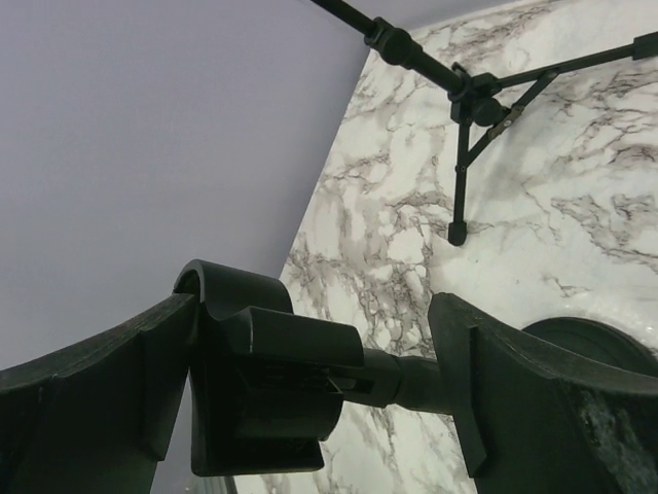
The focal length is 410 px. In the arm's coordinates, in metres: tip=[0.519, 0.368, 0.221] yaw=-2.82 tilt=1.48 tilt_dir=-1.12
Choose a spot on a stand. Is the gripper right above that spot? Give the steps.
Stand: at (471, 93)
Where the gripper would land: (585, 374)
Offset right in the picture ≈ 0.015 m (as if seen from straight overhead; perspective puts the point's pixel left of the landing spot)
Offset up in the picture ≈ 0.197 m
Picture right, in the arm's axes = (cos(yaw), sin(yaw)) = (cos(-2.82), sin(-2.82)) = (-0.949, -0.316)
Picture up, in the arm's axes = (-sin(yaw), cos(yaw)) = (0.316, -0.949)
Move = offset right × picture right + offset up × picture up = 0.015 × (-0.949, -0.316) + 0.197 × (0.316, -0.949) = (0.048, -0.192) m
Target = tip + move = (0.519, 0.368) + (0.048, -0.192) = (0.567, 0.176) m
Distance to move = √(0.048² + (-0.192)²) = 0.198 m
Lined up (within 0.02 m)? 0.198 ≥ 0.02, so no
